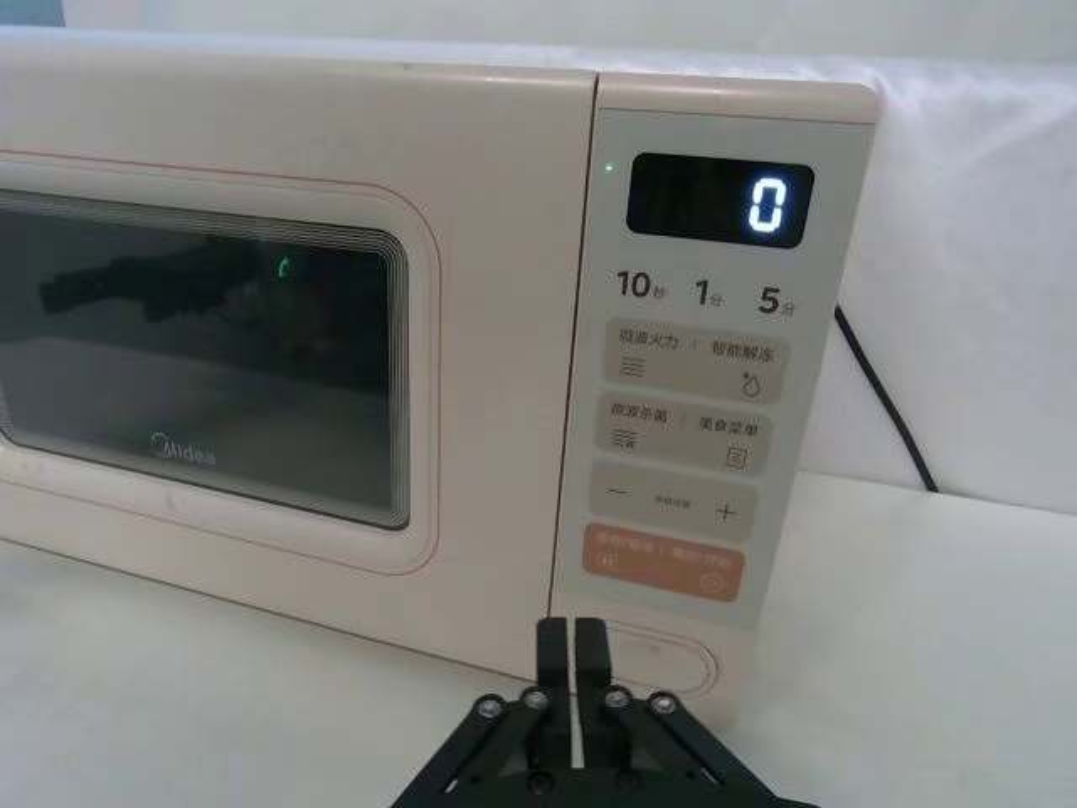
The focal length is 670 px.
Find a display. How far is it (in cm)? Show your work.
Pixel: (721, 201)
Edges: (630, 191), (808, 208)
Size in the image = sqrt((808 - 630)^2 + (208 - 191)^2) = 179 px
Actual size: about 5.1 cm
Distance from the camera = focal length * actual size / size in the image = 670 * 5.1 / 179 = 19.1 cm
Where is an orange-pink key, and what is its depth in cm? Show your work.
Pixel: (665, 561)
Edges: (584, 546), (740, 579)
Size in the image = sqrt((740 - 584)^2 + (579 - 546)^2) = 159 px
Actual size: about 5.7 cm
Distance from the camera = focal length * actual size / size in the image = 670 * 5.7 / 159 = 24.0 cm
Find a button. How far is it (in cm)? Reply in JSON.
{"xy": [665, 657], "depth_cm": 25.7}
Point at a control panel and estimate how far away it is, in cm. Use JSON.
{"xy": [699, 423], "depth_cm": 22.1}
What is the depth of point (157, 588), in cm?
34.4
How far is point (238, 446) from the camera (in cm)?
29.0
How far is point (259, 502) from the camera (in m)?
0.296
